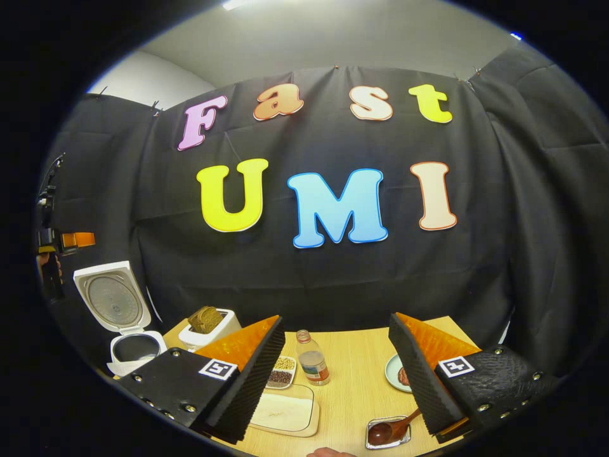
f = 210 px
> Estimate depth: the divided grain dish near (280,376). Roughly is fine.
Around 44 centimeters.
> How far apart, point to point, are the small bottle near (311,367) and the white toaster near (197,337)? Roughly is fine.
Best guess: 31 centimeters.
> Depth estimate for the surface at (281,98), please. Roughly is fine.
Maybe 80 centimeters.
> How much distance lies between the plate near (392,376) and the divided grain dish near (280,376), point to point? Roughly is fine.
It's about 31 centimeters.
